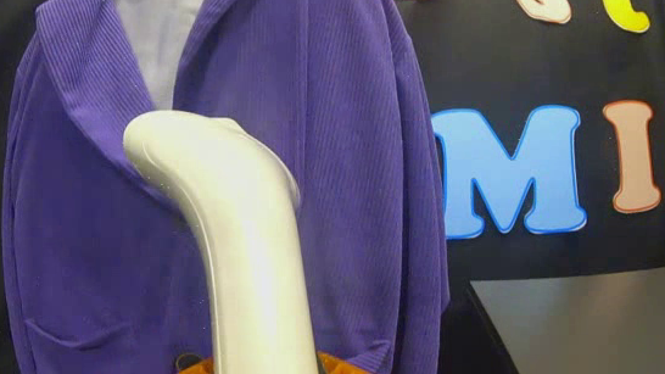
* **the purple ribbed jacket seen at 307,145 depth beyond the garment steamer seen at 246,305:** 0.143 meters.
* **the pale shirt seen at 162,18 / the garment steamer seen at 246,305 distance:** 0.285 meters.
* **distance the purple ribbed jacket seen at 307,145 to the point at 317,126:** 0.016 meters.
